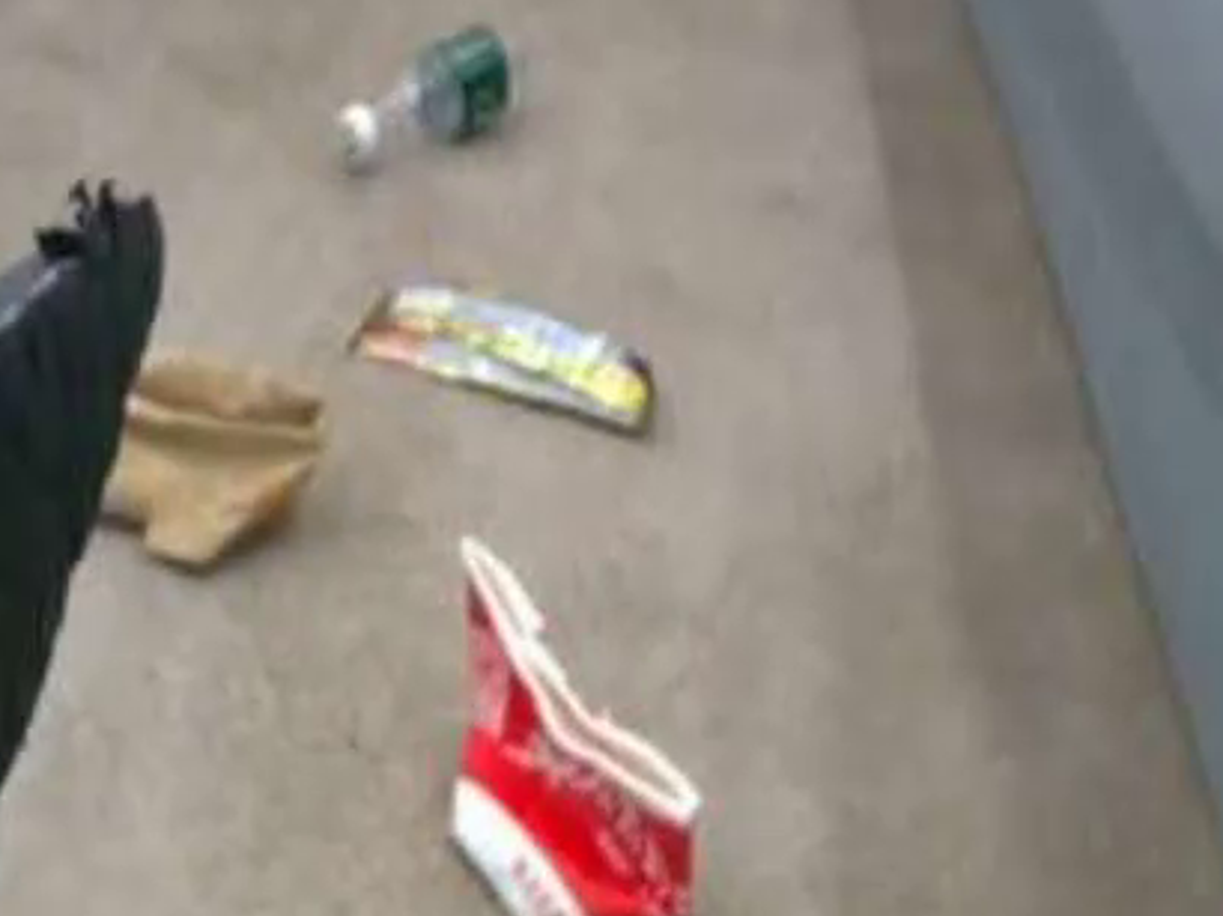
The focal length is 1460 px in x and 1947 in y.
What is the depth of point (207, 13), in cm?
137.6
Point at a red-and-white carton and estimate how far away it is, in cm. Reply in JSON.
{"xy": [571, 789], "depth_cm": 65.5}
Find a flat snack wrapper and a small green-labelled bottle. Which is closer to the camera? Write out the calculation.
Flat snack wrapper: at (508, 347), depth: about 96.0 cm
Small green-labelled bottle: at (425, 96), depth: about 117.3 cm
Compare the depths: 96.0 < 117.3
Answer: flat snack wrapper
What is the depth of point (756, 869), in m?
0.67
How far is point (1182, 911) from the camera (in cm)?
67.6
